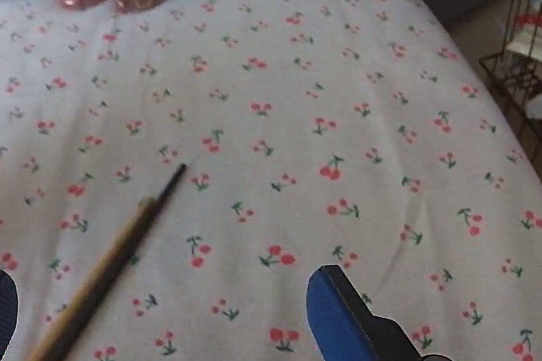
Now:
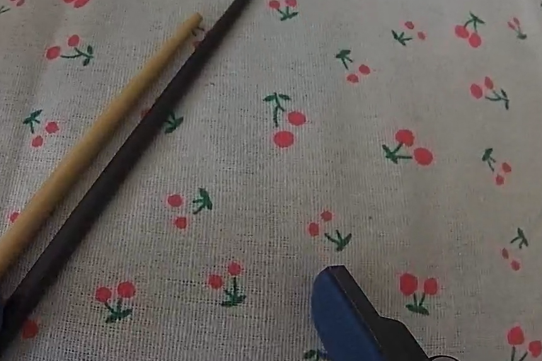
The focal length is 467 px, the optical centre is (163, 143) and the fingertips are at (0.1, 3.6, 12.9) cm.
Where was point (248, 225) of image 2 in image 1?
[177, 311]
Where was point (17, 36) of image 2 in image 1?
[43, 216]
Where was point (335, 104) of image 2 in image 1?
[229, 237]
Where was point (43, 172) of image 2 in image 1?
[63, 293]
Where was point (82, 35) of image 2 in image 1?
[81, 214]
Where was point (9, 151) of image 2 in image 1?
[43, 282]
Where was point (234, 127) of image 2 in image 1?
[168, 258]
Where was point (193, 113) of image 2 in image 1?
[145, 253]
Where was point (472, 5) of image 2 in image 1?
[336, 149]
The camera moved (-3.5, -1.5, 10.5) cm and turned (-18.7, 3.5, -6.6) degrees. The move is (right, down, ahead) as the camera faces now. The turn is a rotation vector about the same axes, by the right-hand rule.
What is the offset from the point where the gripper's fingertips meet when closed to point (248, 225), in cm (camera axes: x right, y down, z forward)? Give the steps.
In image 1: (177, 311)
Lens distortion: small
With the camera's turn undone = (177, 311) rotated by (18.7, -3.5, 6.6) degrees = (139, 151)
Shift in x = 139 − 248 = -109 px
Pixels from centre = 139 − 163 = -24 px
Depth = (focal length × move right − pixels from centre × move ahead) ÷ shift = (467 × (-3.5) − (-24) × 10.5) ÷ (-109) = (-1634.5 − (-252)) ÷ (-109) = -1382.5 ÷ (-109) = 12.7 cm
Right of the camera = (x − centre x) × depth ÷ focal length = (248 − 163) × 12.7 ÷ 467 = 2.3 cm
Down from the camera = (y − centre y) × depth ÷ focal length = (225 − 143) × 12.7 ÷ 467 = 2.2 cm
Offset = (right, down, depth) − fingertips = (2.3, 2.2, 12.7) − (0.1, 3.6, 12.9) = (2.2, -1.4, -0.2) cm
Between the fingers? maybe
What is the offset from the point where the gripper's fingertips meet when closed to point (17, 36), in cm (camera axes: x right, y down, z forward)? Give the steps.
In image 1: (43, 216)
Lens distortion: too large to triangulate
Estimated depth ≈ 15.9 cm
Right of the camera ≈ -5.3 cm
Down from the camera ≈ -3.9 cm
Offset = (right, down, depth) − fingertips = (-5.3, -3.9, 15.9) − (0.1, 3.6, 12.9) = (-5.4, -7.5, 3.0) cm
Between the fingers? no
